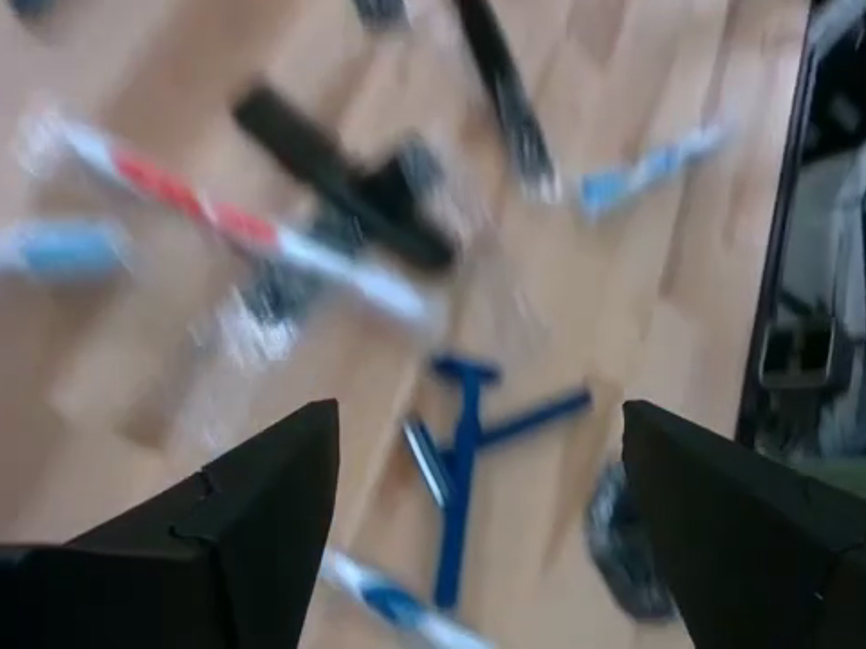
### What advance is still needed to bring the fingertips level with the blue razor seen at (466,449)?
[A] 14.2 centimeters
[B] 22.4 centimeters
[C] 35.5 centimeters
[A] 14.2 centimeters

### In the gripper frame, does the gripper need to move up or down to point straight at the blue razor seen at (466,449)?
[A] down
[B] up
[A] down

